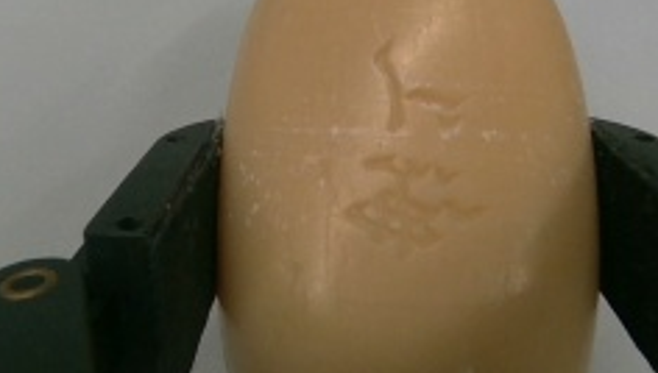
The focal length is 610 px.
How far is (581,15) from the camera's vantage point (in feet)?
0.50

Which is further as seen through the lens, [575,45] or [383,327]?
[575,45]

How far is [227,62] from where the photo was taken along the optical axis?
0.15 metres

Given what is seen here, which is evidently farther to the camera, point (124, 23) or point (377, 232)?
point (124, 23)

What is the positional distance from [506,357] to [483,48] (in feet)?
0.13

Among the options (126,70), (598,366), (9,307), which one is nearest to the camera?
(9,307)

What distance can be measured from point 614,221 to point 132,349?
0.07 m

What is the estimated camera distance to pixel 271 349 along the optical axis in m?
0.08

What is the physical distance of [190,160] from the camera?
8.4cm

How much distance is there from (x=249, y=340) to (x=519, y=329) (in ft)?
0.11

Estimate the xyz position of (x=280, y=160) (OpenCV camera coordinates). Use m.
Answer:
(-0.006, -0.004, 0.080)

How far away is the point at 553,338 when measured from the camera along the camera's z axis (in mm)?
77

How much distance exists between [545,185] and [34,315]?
61mm

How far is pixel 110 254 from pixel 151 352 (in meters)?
0.01

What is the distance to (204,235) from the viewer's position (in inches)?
3.28

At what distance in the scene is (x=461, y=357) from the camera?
0.07 meters

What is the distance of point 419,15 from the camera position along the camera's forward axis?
8.2 cm

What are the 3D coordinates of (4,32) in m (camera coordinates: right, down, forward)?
(-0.083, -0.040, 0.153)

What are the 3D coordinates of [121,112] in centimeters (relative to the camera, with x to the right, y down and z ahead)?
(-5.0, -1.8, 14.5)

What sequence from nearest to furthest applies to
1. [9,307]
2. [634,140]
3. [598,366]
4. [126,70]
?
[9,307]
[634,140]
[598,366]
[126,70]

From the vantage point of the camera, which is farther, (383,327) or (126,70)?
(126,70)

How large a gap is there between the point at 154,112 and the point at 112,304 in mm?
84

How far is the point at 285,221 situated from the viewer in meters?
0.08
